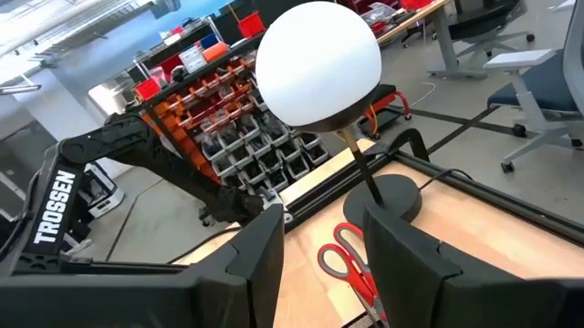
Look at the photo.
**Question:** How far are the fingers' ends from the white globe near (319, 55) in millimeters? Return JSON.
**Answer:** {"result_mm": 338}

